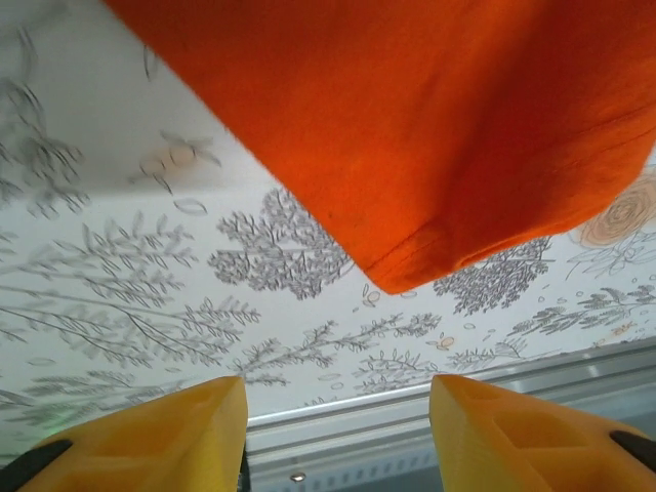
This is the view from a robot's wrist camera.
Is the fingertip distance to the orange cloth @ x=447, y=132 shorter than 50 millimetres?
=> no
